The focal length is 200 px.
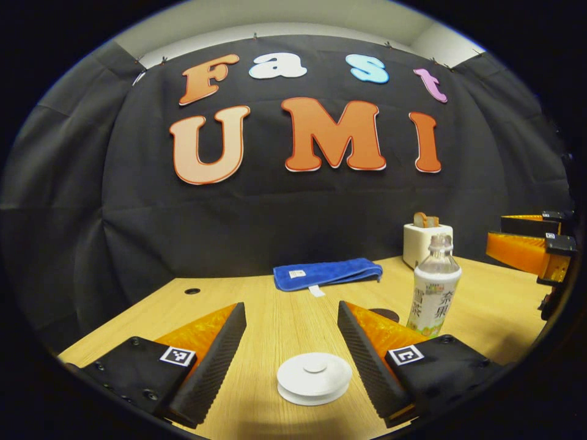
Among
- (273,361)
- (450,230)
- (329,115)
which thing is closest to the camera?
(273,361)

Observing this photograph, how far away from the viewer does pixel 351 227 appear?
680 mm

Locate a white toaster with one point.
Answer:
[426,243]

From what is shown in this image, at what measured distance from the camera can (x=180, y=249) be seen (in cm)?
65.0

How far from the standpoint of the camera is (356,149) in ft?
2.047

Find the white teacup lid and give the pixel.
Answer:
(314,379)

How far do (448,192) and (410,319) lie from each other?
0.648 metres

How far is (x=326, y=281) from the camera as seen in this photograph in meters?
0.570

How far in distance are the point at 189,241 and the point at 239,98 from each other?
650 mm

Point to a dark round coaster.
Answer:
[386,314]

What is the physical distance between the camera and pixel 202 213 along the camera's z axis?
0.641m

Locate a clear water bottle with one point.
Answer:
(434,287)

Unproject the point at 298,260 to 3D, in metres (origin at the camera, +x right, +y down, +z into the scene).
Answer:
(0.019, 0.168, 0.698)

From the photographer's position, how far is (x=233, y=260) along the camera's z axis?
68.3 centimetres

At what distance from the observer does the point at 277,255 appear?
0.689m

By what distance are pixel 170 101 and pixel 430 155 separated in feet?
3.651

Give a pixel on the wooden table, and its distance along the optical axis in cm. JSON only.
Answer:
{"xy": [276, 318], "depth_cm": 40.6}

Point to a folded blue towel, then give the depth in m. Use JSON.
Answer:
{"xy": [327, 273], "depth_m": 0.607}

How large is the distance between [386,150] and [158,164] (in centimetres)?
87.9

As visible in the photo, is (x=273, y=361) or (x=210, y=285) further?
(x=210, y=285)

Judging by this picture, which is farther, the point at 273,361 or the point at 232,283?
the point at 232,283

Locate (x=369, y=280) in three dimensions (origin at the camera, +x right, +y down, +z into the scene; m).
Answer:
(0.236, 0.211, 0.551)

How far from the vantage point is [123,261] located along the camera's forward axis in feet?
1.807
